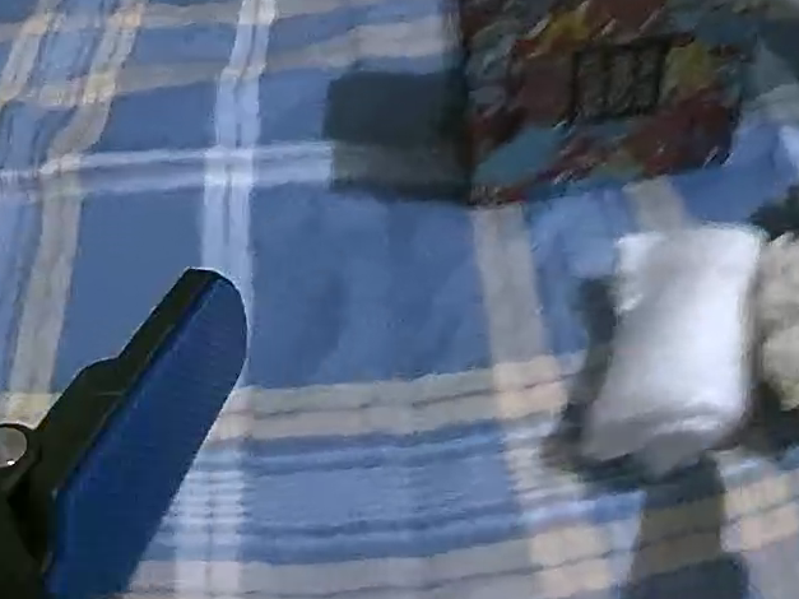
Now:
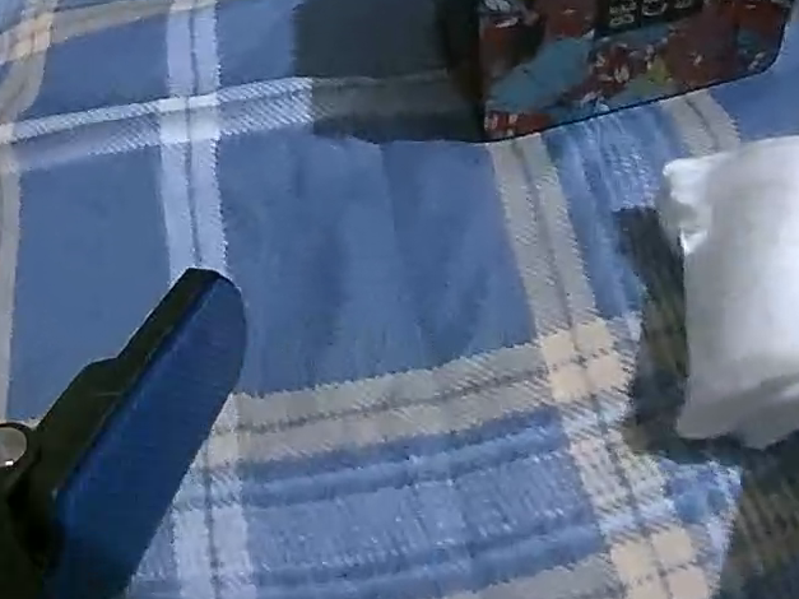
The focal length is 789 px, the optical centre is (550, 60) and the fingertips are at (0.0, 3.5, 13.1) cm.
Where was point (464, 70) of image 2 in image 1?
[463, 148]
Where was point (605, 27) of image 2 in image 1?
[574, 119]
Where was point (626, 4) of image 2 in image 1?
[592, 101]
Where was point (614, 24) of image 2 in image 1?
[582, 117]
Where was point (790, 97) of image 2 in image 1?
[739, 188]
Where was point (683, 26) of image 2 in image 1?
[643, 122]
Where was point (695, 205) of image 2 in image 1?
[635, 274]
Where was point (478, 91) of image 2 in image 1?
[470, 165]
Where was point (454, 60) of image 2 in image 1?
[457, 138]
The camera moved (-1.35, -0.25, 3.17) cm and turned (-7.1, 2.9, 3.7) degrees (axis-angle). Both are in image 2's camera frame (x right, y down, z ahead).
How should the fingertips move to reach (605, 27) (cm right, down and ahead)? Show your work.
Match in image 1: (574, 119)
Lens distortion: small
Corrected for the turn = (574, 119) rotated by (7.1, -2.9, -3.7) degrees = (535, 21)
Parallax in x = 535 - 605 = -70 px
Pixels from centre = 535 - 550 = -15 px
Depth = (focal length * move right - pixels from centre * move ahead) / parallax = (789 * (-1.35) - (-15) * 3.17) / (-70) = (-1065.15 - (-47.55)) / (-70) = -1017.6 / (-70) = 14.5 cm
Right of the camera = (x - centre x) * depth / focal length = (605 - 550) * 14.5 / 789 = 1.0 cm
Down from the camera = (y - centre y) * depth / focal length = (27 - 60) * 14.5 / 789 = -0.6 cm
From the fingertips = (right, down, depth) - fingertips = (1.0, -0.6, 14.5) - (0.0, 3.5, 13.1) = (1.0, -4.1, 1.4) cm
Between the fingers? no
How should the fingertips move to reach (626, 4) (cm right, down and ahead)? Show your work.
Match in image 1: (592, 101)
Lens distortion: small
Corrected for the turn = (592, 101) rotated by (7.1, -2.9, -3.7) degrees = (551, 2)
Parallax in x = 551 - 626 = -75 px
Pixels from centre = 551 - 550 = 1 px
Depth = (focal length * move right - pixels from centre * move ahead) / parallax = (789 * (-1.35) - 1 * 3.17) / (-75) = (-1065.15 - 3.17) / (-75) = -1068.32 / (-75) = 14.2 cm
Right of the camera = (x - centre x) * depth / focal length = (626 - 550) * 14.2 / 789 = 1.4 cm
Down from the camera = (y - centre y) * depth / focal length = (4 - 60) * 14.2 / 789 = -1.0 cm
From the fingertips = (right, down, depth) - fingertips = (1.4, -1.0, 14.2) - (0.0, 3.5, 13.1) = (1.4, -4.5, 1.1) cm
Between the fingers? no
